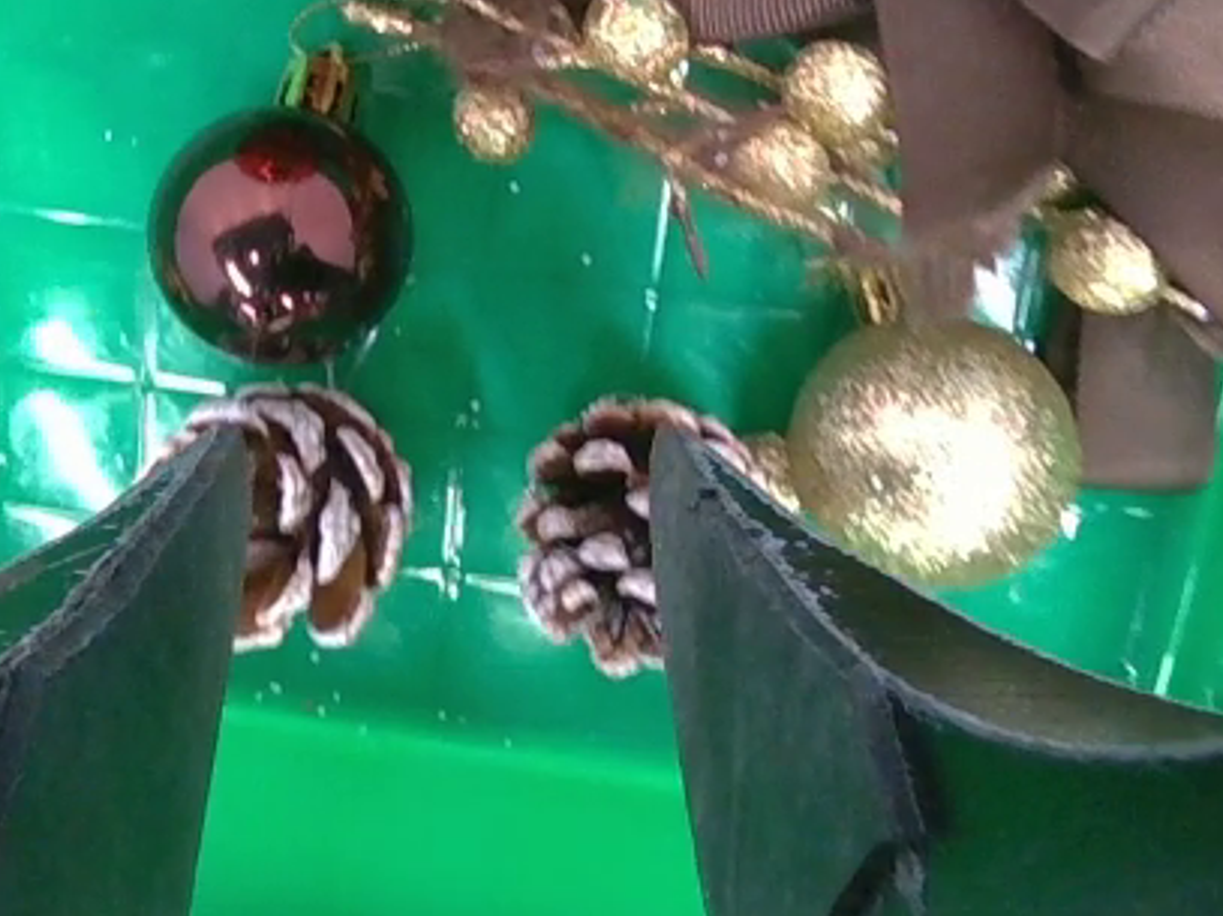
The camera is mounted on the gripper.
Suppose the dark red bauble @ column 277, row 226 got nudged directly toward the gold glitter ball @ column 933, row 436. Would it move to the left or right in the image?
right

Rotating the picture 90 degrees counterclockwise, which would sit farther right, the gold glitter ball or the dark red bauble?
the gold glitter ball

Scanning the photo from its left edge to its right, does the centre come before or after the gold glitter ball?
before

